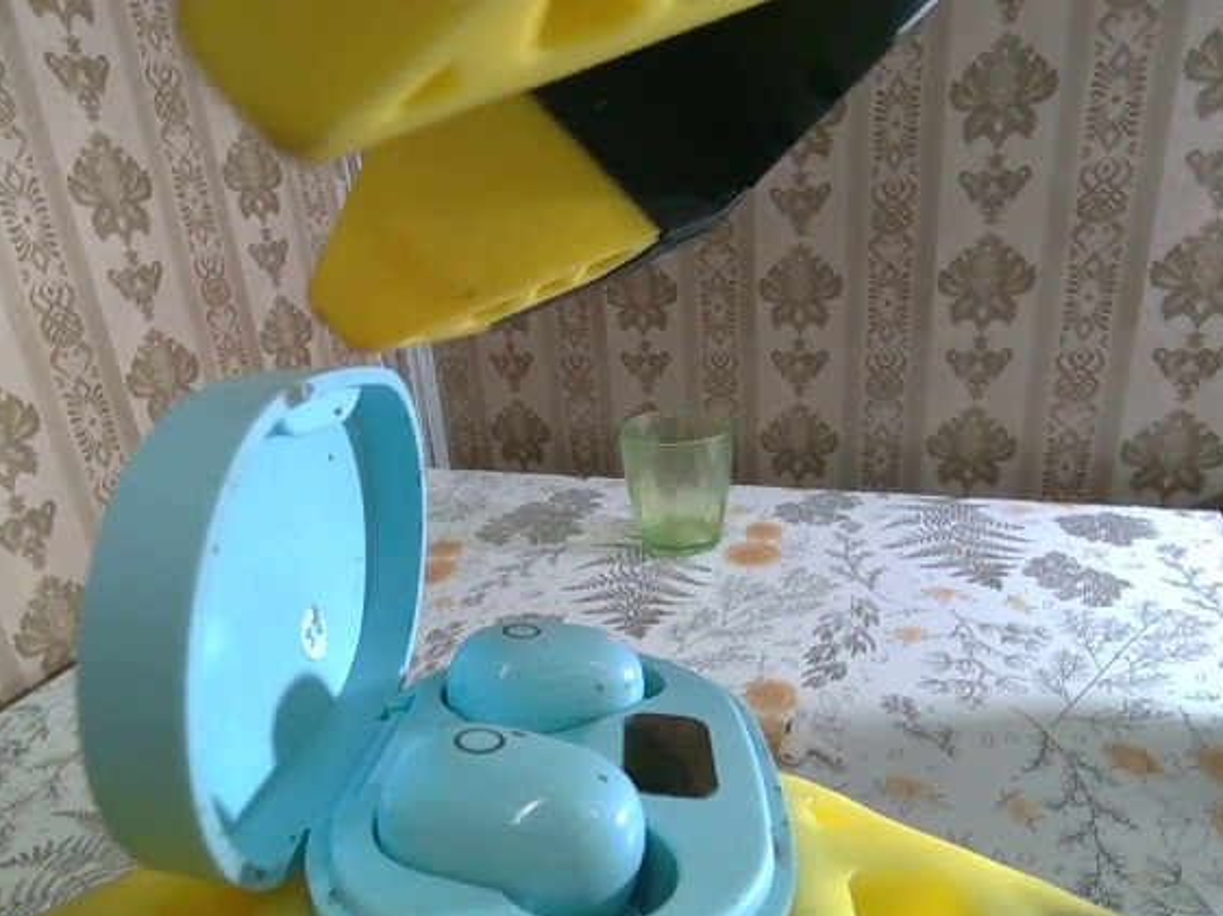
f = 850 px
- Can you tell how far the seated earbud at (516, 814) is from the camera (metres)?
- 0.059 m
- will need to grip the seated earbud at (516, 814), how wide is it
(in metres)
- 0.012 m
- Longest visible extent of the seated earbud at (516, 814) (metres)?
- 0.020 m
